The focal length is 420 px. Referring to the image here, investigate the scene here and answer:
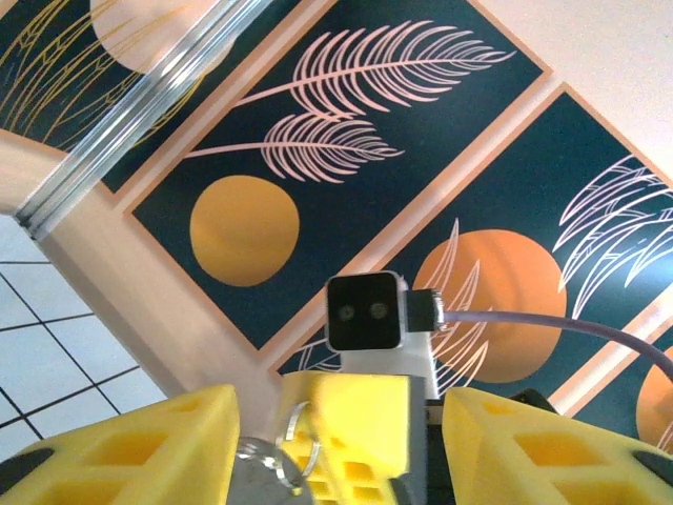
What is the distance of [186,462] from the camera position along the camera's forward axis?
6.4 centimetres

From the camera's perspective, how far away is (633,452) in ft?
0.21

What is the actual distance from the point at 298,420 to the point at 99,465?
72 millimetres

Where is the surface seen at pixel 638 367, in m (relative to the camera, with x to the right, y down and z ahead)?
(0.444, 0.165, 0.600)

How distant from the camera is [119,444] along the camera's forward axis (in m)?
0.07

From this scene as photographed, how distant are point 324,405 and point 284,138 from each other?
58.3cm

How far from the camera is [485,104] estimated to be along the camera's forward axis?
62.6 cm

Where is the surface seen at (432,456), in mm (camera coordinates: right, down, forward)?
(43, 88, 182)

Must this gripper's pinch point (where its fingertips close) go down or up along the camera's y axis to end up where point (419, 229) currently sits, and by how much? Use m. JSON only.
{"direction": "up", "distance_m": 0.072}

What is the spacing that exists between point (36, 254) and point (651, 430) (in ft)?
3.02

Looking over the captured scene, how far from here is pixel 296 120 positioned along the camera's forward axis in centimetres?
65.5

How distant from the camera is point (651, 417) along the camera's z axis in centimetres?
59.9

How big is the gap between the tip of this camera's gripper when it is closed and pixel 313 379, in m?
0.04

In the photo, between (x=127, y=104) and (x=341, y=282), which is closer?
(x=341, y=282)

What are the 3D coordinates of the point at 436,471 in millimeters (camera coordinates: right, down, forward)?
(44, 93, 177)

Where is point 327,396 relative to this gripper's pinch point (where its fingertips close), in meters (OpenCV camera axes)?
(-0.004, 0.010, 0.036)

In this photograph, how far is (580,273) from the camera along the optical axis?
0.61m

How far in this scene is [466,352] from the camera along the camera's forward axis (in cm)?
62.5

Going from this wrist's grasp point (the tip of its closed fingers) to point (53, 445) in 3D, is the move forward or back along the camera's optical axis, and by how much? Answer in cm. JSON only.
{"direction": "back", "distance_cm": 2.8}

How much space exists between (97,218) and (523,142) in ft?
2.25

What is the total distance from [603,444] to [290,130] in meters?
0.64

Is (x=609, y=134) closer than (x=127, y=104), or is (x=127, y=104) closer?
(x=609, y=134)

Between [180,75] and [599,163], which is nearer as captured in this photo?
[599,163]

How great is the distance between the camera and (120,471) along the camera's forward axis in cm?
5.9
